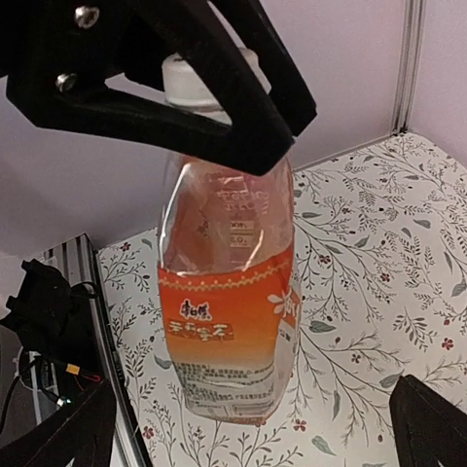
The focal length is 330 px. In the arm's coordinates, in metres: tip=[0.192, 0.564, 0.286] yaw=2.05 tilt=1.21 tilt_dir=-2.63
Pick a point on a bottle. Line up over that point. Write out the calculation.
Bottle: pixel (229, 284)
Going straight down, the gripper lands at: (281, 462)
Gap right in the picture ≈ -0.004 m
Gap up in the picture ≈ 0.029 m
Picture right, in the arm's axes = (cos(yaw), sin(yaw)) = (cos(2.05), sin(2.05)) = (-0.461, 0.887)
Picture up, in the arm's axes = (-sin(yaw), cos(yaw)) = (-0.887, -0.461)
Move = gap right × picture right + gap up × picture up = -0.004 × (-0.461, 0.887) + 0.029 × (-0.887, -0.461) = (-0.024, -0.017) m
Target = tip + move = (0.192, 0.564) + (-0.024, -0.017) = (0.168, 0.547) m
Distance to move = √((-0.024)² + (-0.017)²) = 0.029 m
Lined up before moving (within 0.02 m)? 0.029 ≥ 0.02, so no
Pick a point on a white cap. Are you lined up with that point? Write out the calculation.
White cap: pixel (185, 89)
Going straight down, the gripper lands at: (281, 462)
Gap right in the picture ≈ -0.009 m
Gap up in the picture ≈ 0.060 m
Picture right, in the arm's axes = (cos(yaw), sin(yaw)) = (cos(2.05), sin(2.05)) = (-0.461, 0.887)
Picture up, in the arm's axes = (-sin(yaw), cos(yaw)) = (-0.887, -0.461)
Move = gap right × picture right + gap up × picture up = -0.009 × (-0.461, 0.887) + 0.060 × (-0.887, -0.461) = (-0.049, -0.036) m
Target = tip + move = (0.192, 0.564) + (-0.049, -0.036) = (0.143, 0.528) m
Distance to move = √((-0.049)² + (-0.036)²) = 0.061 m
Lined up (within 0.02 m)? 0.061 ≥ 0.02, so no
